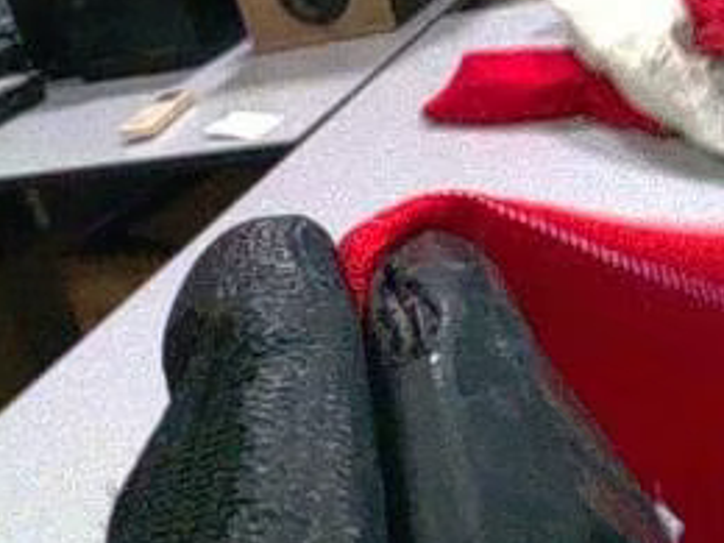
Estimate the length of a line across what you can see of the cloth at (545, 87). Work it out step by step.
Real span ≈ 5.8 cm
Edges: (544, 119), (547, 52)
Span in the image = √((547 - 544)² + (119 - 52)²) = 67 px
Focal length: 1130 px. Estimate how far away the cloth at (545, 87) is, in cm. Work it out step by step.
Distance from the camera = focal length × real span / span in the image = 1130 × 5.8 / 67 = 97.8 cm
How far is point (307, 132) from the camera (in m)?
1.130
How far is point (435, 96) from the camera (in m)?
1.036
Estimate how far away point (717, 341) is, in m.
0.102
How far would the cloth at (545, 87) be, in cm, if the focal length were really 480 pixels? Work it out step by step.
Distance from the camera = focal length × real span / span in the image = 480 × 5.8 / 67 = 41.6 cm
